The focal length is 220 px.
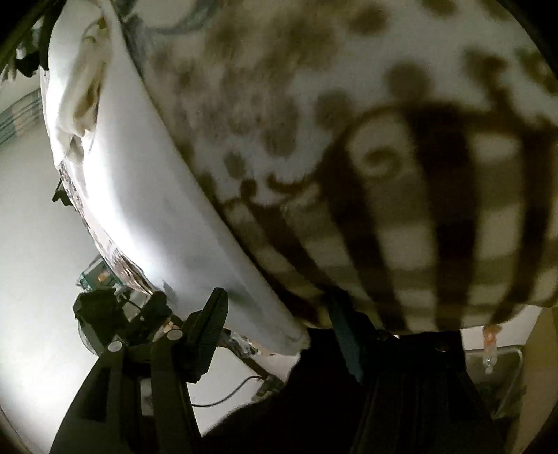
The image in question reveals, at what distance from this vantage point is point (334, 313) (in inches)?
3.57

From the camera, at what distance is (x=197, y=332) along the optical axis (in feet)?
0.269

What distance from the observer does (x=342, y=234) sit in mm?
71

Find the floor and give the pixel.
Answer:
(38, 216)

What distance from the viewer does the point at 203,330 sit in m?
0.085
